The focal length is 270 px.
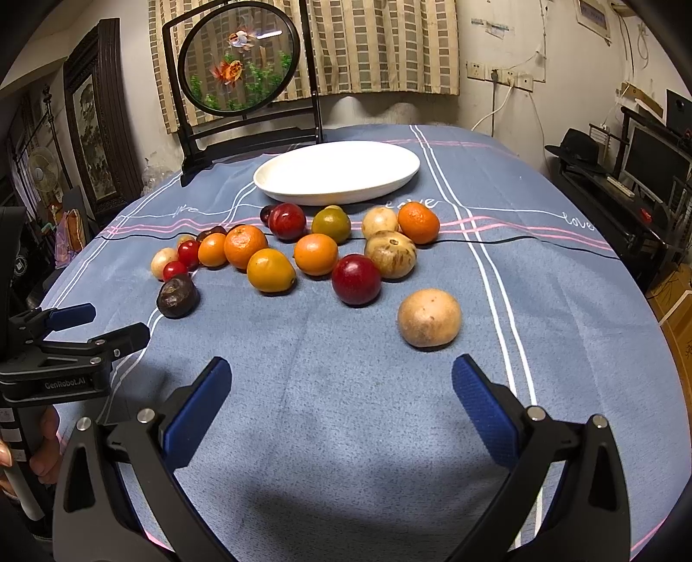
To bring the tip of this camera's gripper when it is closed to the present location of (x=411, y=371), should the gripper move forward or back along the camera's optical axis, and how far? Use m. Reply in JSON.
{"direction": "forward", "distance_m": 0.032}

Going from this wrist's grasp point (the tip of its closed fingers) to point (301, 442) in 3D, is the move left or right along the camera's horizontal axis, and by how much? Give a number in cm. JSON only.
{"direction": "left", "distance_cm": 2.5}

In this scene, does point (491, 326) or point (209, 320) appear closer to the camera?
point (491, 326)

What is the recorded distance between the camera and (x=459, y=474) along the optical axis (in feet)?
0.349

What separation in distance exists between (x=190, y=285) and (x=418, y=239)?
22.3 centimetres

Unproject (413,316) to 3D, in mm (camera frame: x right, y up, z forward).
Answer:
(46, -22, 166)

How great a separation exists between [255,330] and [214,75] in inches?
23.72

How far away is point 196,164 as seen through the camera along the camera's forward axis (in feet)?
1.866

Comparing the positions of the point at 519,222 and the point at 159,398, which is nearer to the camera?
the point at 159,398

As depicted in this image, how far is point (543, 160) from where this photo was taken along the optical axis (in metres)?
0.947

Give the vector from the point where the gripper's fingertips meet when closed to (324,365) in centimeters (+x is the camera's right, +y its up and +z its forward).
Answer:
(-1.3, -1.9, 4.0)

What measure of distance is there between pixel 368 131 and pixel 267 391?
63.7 centimetres

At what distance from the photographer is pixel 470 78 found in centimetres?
80.1

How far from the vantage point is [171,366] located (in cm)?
17.5

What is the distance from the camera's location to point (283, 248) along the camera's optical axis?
278mm

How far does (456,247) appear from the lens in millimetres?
243

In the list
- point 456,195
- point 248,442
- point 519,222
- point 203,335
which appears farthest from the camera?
point 456,195

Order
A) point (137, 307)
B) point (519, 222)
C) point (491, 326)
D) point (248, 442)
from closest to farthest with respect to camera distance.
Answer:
1. point (248, 442)
2. point (491, 326)
3. point (137, 307)
4. point (519, 222)

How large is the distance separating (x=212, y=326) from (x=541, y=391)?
0.256 m

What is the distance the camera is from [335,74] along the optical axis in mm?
880

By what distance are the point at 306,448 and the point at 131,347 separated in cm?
12.8

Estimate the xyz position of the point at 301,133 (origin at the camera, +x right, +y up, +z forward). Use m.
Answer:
(-0.092, 0.337, 0.530)

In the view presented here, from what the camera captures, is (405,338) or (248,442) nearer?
(248,442)

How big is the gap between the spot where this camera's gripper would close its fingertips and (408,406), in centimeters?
5.6

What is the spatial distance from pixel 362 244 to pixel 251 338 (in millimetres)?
141

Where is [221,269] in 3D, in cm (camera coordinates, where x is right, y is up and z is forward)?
(-13.1, 1.3, 26.7)

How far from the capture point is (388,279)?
0.739 feet
